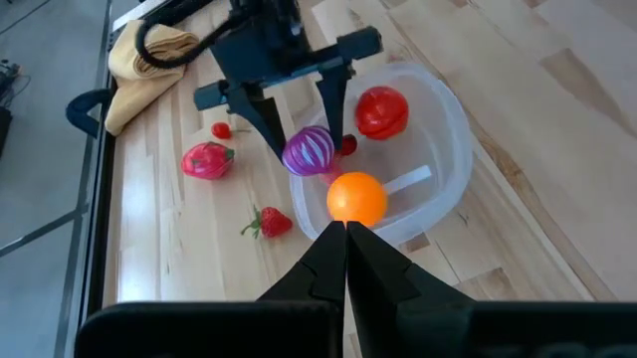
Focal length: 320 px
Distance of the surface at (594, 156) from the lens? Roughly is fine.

~27 centimeters

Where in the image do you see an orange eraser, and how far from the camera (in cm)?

No orange eraser in this image

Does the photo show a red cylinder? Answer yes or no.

No

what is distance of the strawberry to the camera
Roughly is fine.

~34 centimeters

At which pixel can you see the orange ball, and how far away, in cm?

(355, 197), 28 centimeters

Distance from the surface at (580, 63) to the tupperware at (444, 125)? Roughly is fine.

~14 centimeters

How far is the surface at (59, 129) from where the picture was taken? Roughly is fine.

~257 centimeters

